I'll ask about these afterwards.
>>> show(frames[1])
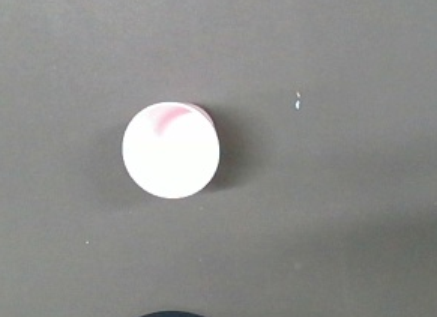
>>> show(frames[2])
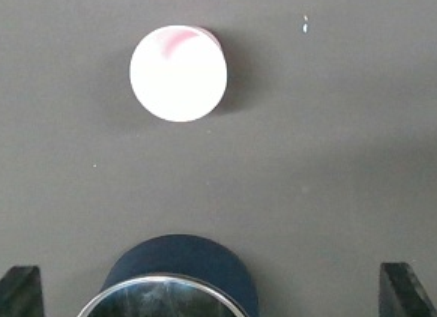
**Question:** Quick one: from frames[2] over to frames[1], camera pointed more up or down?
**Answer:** up

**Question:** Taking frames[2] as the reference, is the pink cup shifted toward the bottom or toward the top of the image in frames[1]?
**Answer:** toward the bottom

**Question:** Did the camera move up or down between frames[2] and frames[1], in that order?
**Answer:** up

